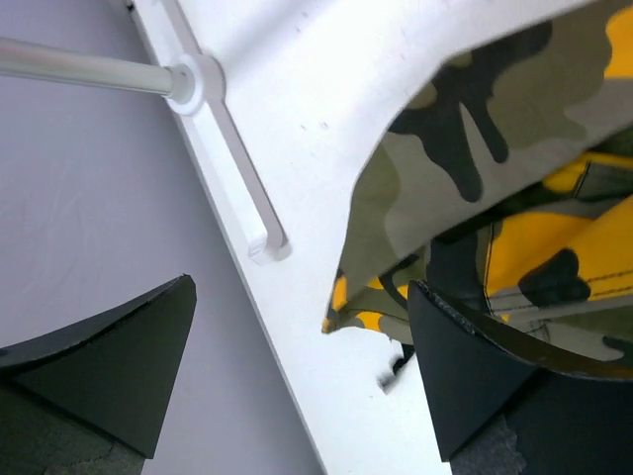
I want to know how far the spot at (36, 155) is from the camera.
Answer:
Roughly 34.0 centimetres.
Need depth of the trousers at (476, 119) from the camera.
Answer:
Roughly 22.3 centimetres.
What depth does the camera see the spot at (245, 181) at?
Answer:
Roughly 35.9 centimetres.
